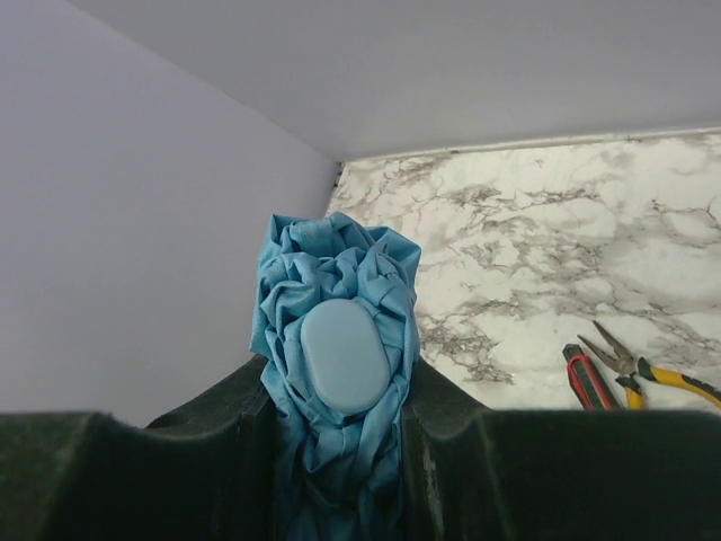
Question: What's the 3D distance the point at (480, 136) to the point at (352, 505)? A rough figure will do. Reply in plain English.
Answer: The actual distance between the point at (480, 136) and the point at (352, 505) is close to 69 cm.

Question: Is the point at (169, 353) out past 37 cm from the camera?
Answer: yes

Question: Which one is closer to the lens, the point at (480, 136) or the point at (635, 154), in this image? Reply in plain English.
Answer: Checking the point at (480, 136) against the point at (635, 154), the one with less depth is the point at (635, 154).

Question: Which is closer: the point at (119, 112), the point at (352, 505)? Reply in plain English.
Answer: Comparing the point at (119, 112) with the point at (352, 505), the nearer to the camera is the point at (352, 505).

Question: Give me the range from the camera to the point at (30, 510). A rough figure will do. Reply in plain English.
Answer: Looking through the camera, the point at (30, 510) is about 3 cm away.

